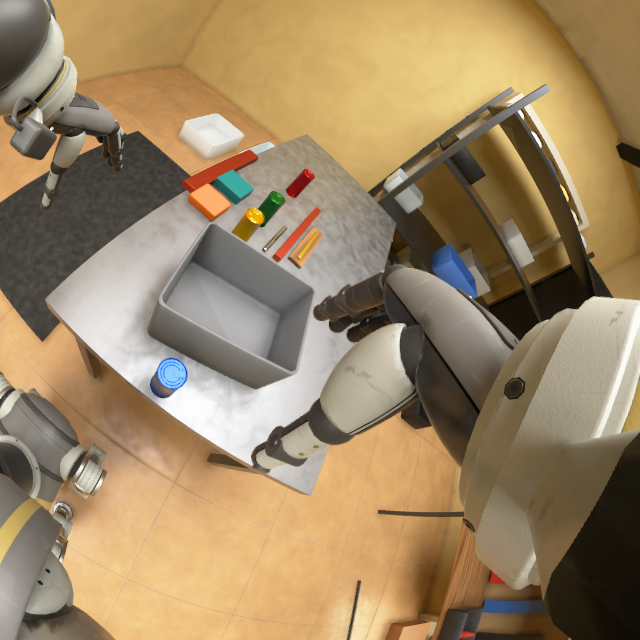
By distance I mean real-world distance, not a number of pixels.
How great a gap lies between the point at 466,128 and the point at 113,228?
3058 millimetres

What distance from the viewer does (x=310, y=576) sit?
1.234 meters

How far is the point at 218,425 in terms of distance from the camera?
617mm

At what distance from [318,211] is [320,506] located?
1.678m

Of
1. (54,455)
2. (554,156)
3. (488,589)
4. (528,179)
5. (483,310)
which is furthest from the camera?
(528,179)

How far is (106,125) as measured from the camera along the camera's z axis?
160 millimetres

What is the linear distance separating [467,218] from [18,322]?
3883mm

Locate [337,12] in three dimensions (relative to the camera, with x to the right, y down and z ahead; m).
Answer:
(0.172, -3.030, 1.597)

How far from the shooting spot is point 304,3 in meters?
1.568

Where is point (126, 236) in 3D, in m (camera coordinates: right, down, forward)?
(-0.524, -0.226, 0.621)

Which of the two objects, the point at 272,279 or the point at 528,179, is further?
the point at 528,179

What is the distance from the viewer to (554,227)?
2368mm

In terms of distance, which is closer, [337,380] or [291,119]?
[337,380]

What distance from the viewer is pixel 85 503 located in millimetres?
755

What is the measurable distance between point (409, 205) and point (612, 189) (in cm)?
258.0

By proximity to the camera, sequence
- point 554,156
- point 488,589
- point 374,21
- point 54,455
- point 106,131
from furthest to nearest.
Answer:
point 554,156 → point 374,21 → point 488,589 → point 54,455 → point 106,131

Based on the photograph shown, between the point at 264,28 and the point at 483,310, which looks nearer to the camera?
the point at 483,310

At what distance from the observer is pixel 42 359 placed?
2.824ft

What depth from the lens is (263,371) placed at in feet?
1.988

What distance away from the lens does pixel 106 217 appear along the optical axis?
128.7cm

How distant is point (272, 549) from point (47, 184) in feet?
5.759

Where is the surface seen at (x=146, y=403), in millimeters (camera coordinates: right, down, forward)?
(-841, 405, 1156)

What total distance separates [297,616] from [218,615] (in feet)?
1.699
